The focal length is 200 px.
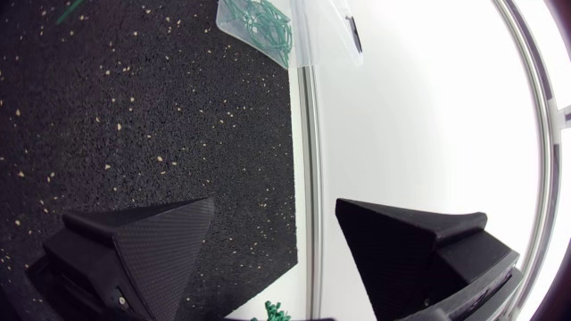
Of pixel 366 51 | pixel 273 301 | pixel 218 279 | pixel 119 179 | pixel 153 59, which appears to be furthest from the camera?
pixel 366 51

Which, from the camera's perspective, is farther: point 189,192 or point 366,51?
point 366,51

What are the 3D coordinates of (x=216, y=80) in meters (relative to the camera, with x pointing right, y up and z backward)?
(-0.088, 0.102, -0.274)

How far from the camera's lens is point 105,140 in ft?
0.470

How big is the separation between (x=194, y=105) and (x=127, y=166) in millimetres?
117

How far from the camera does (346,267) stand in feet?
1.611

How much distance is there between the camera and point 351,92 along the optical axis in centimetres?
50.6

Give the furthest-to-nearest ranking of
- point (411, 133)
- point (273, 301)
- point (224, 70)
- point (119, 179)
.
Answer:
point (411, 133) > point (273, 301) > point (224, 70) > point (119, 179)

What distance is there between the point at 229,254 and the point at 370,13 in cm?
69.4

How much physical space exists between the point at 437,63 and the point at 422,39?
8.1 cm

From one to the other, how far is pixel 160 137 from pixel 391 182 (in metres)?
0.489

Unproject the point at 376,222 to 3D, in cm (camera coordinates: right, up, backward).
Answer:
(3.6, -2.6, -6.4)

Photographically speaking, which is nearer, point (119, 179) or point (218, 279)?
point (119, 179)

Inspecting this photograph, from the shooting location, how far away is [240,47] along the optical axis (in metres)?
0.321

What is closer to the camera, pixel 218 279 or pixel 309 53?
pixel 218 279

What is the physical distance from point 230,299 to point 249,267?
0.217ft

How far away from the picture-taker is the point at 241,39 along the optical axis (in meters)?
0.317

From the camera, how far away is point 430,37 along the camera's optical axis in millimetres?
368

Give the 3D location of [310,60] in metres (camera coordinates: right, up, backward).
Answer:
(0.069, 0.190, -0.393)

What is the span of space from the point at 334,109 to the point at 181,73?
0.416 metres

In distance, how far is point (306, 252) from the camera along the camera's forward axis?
512mm

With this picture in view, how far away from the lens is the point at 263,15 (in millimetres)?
250

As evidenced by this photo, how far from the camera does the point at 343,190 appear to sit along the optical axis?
1.683ft
